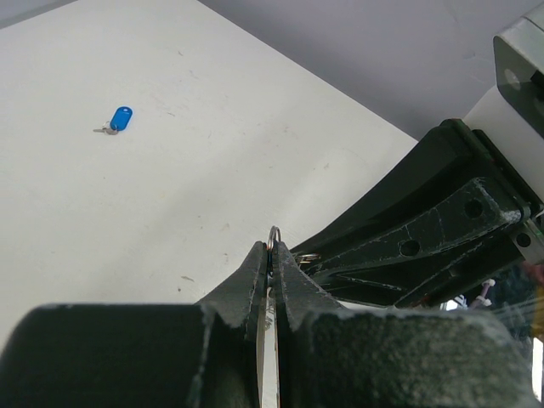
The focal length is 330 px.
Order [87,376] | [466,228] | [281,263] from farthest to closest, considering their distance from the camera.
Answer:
[466,228], [281,263], [87,376]

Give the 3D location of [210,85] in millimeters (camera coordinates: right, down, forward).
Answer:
(-107, -211, 575)

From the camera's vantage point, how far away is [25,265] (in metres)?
0.357

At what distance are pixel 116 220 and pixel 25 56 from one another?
0.314 meters

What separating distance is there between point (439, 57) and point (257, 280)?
2.131ft

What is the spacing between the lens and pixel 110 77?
52.2cm

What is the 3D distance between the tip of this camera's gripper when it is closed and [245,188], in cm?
34.5

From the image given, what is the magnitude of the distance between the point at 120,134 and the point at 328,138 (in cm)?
34.0

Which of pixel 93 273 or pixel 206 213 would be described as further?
pixel 206 213

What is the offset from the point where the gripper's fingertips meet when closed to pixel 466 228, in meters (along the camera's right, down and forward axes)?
(0.084, -0.009, -0.006)

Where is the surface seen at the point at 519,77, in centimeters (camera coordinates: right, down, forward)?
(9.5, -5.0, 12.7)

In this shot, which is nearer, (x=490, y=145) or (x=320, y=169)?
(x=490, y=145)

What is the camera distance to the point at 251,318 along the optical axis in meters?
0.066

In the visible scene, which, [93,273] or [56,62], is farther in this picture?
[56,62]

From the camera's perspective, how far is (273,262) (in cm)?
11.6

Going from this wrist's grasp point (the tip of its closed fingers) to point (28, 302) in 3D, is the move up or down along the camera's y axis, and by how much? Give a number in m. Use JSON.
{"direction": "down", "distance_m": 0.080}

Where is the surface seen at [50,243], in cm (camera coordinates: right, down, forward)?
(-25.2, 4.1, 37.5)

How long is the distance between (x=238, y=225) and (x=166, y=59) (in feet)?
1.110

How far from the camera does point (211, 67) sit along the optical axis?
59.9 cm

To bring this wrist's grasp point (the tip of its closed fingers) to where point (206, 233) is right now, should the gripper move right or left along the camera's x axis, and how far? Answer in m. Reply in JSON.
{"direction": "left", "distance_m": 0.086}

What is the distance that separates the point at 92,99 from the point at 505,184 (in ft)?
1.737

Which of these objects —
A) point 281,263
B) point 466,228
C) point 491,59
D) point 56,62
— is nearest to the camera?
point 281,263

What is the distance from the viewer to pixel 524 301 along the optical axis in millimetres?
539

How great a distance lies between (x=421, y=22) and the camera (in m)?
0.568

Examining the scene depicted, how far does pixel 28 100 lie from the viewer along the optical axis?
0.459 metres

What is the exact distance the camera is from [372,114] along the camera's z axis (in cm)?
66.5

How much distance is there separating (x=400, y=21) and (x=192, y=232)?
0.512 meters
